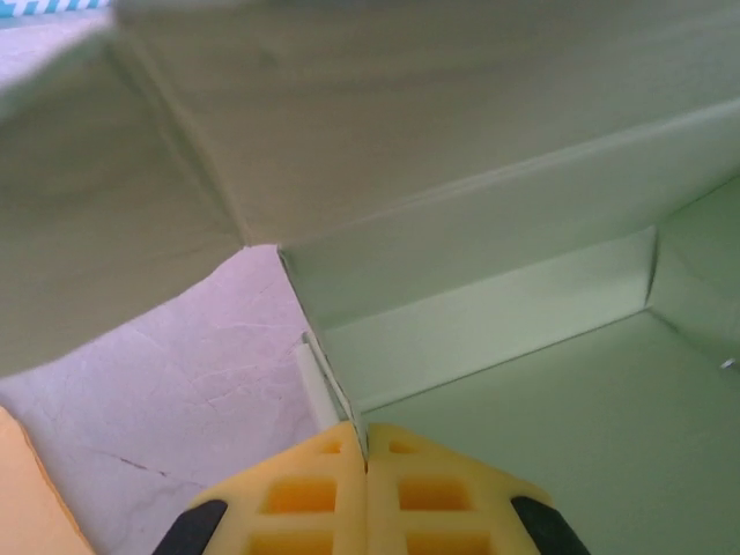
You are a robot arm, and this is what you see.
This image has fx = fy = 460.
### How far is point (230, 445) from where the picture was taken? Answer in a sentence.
The camera is 16.4 cm from point (230, 445).

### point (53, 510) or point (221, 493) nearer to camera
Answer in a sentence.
The nearer one is point (221, 493).

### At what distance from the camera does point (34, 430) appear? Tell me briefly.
16.2 cm from the camera.

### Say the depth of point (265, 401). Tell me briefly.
About 17.2 cm.

